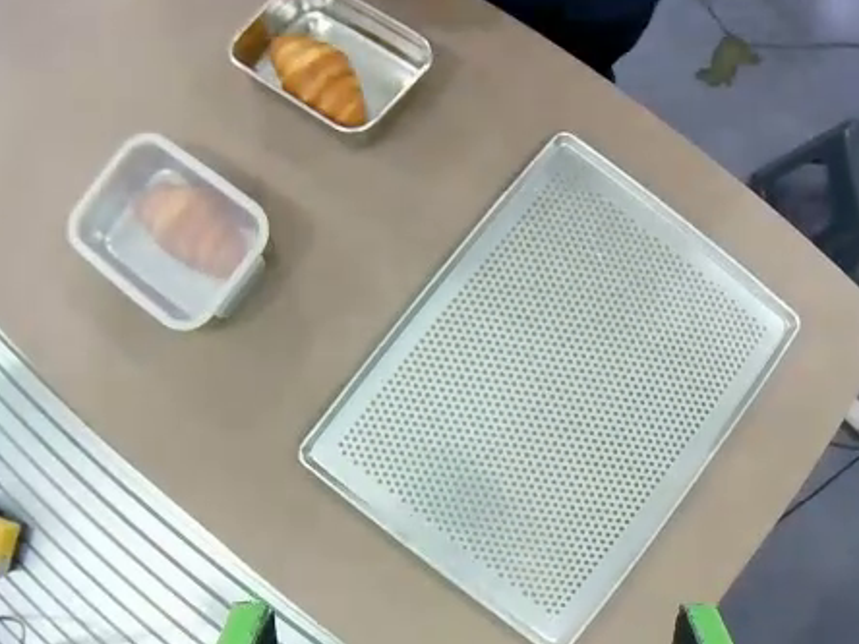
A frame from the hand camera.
[request] Would recording the width of the bread at (314, 70) in place of the width of the perforated metal tray at (560, 383) overestimate or underestimate the true width of the perforated metal tray at (560, 383)?
A) overestimate B) underestimate
[reply] B
[request] For the longest reach from an image edge to the stool at (848, 209), should the arm enter from the left or right edge?
A) left B) right
[reply] A
[request] To touch the stool at (848, 209), would the camera have to travel farther than the bread at (314, 70) is from it?
A) no B) yes
[reply] B
[request] If both were moved onto an empty tray, which would take up less of its surface, the perforated metal tray at (560, 383) or the bread at (314, 70)?
A) the bread B) the perforated metal tray
[reply] A
[request] If a tracker's offset is estimated x minus true x (rightward positive), and it put the estimate on the stool at (848, 209) when the truth was the bread at (314, 70), is the offset negative or positive?
A) positive B) negative
[reply] A
[request] If this photo were converted to a disparity image with closer points shown lighter, which would be darker, the bread at (314, 70) or the stool at (848, 209)?
A) the stool B) the bread
[reply] A
